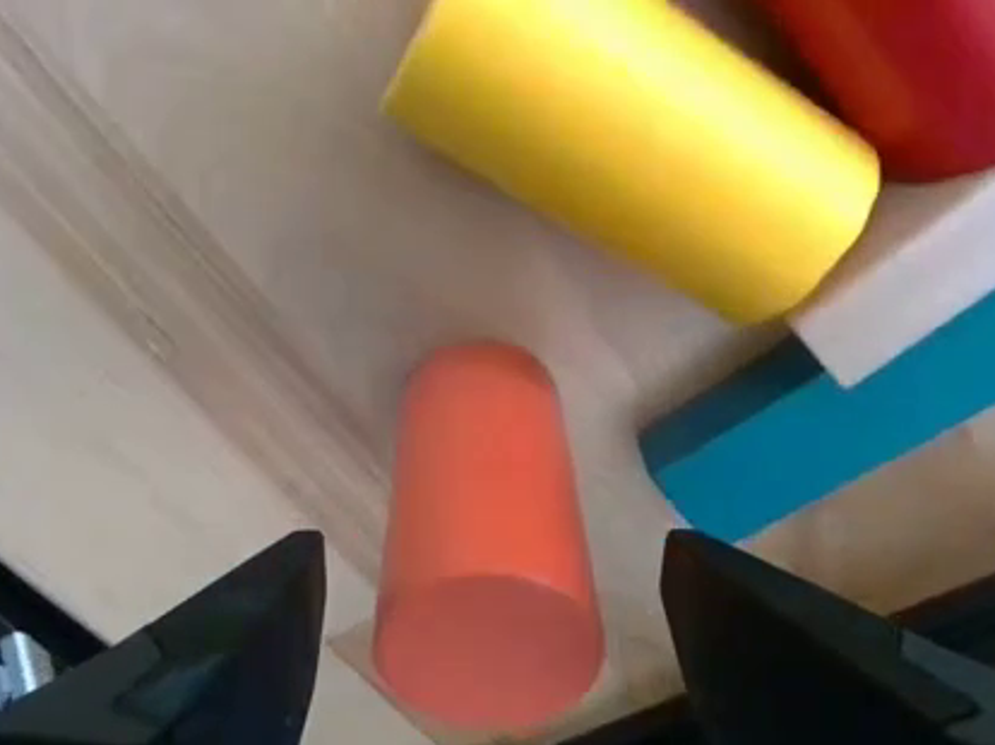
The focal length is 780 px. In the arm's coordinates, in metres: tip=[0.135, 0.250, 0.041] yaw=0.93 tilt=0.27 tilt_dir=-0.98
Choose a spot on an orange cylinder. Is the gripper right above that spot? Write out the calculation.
Orange cylinder: at (484, 541)
Going straight down, the gripper lands at: (507, 561)
Error right in the image ≈ -0.004 m
Error up in the image ≈ 0.013 m
Image right, in the arm's axes = (cos(yaw), sin(yaw)) = (cos(0.93), sin(0.93)) = (0.598, 0.802)
Image up, in the arm's axes = (-sin(yaw), cos(yaw)) = (-0.802, 0.598)
Move = error right × image right + error up × image up = -0.004 × (0.598, 0.802) + 0.013 × (-0.802, 0.598) = (-0.013, 0.005) m
New position = tip + move = (0.135, 0.250) + (-0.013, 0.005) = (0.122, 0.255) m
Length of the move = √((-0.013)² + 0.005²) = 0.014 m
Lined up (within 0.02 m)? 0.014 < 0.02, so yes
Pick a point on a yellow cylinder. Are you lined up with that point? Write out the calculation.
Yellow cylinder: at (642, 121)
Going straight down, the gripper lands at: (507, 561)
Error right in the image ≈ 0.012 m
Error up in the image ≈ 0.056 m
Image right, in the arm's axes = (cos(yaw), sin(yaw)) = (cos(0.93), sin(0.93)) = (0.598, 0.802)
Image up, in the arm's axes = (-sin(yaw), cos(yaw)) = (-0.802, 0.598)
Move = error right × image right + error up × image up = 0.012 × (0.598, 0.802) + 0.056 × (-0.802, 0.598) = (-0.038, 0.043) m
New position = tip + move = (0.135, 0.250) + (-0.038, 0.043) = (0.097, 0.293) m
Length of the move = √((-0.038)² + 0.043²) = 0.057 m
Lined up (within 0.02 m)? 0.057 ≥ 0.02, so no
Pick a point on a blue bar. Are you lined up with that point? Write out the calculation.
Blue bar: at (892, 395)
Going straight down, the gripper lands at: (507, 561)
Error right in the image ≈ 0.059 m
Error up in the image ≈ 0.013 m
Image right, in the arm's axes = (cos(yaw), sin(yaw)) = (cos(0.93), sin(0.93)) = (0.598, 0.802)
Image up, in the arm's axes = (-sin(yaw), cos(yaw)) = (-0.802, 0.598)
Move = error right × image right + error up × image up = 0.059 × (0.598, 0.802) + 0.013 × (-0.802, 0.598) = (0.025, 0.055) m
New position = tip + move = (0.135, 0.250) + (0.025, 0.055) = (0.160, 0.305) m
Length of the move = √(0.025² + 0.055²) = 0.060 m
Lined up (within 0.02 m)? 0.060 ≥ 0.02, so no
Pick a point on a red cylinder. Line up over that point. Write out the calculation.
Red cylinder: at (967, 58)
Going straight down, the gripper lands at: (507, 561)
Error right in the image ≈ 0.047 m
Error up in the image ≈ 0.062 m
Image right, in the arm's axes = (cos(yaw), sin(yaw)) = (cos(0.93), sin(0.93)) = (0.598, 0.802)
Image up, in the arm's axes = (-sin(yaw), cos(yaw)) = (-0.802, 0.598)
Move = error right × image right + error up × image up = 0.047 × (0.598, 0.802) + 0.062 × (-0.802, 0.598) = (-0.022, 0.075) m
New position = tip + move = (0.135, 0.250) + (-0.022, 0.075) = (0.113, 0.325) m
Length of the move = √((-0.022)² + 0.075²) = 0.078 m
Already lined up (within 0.02 m)? 0.078 ≥ 0.02, so no
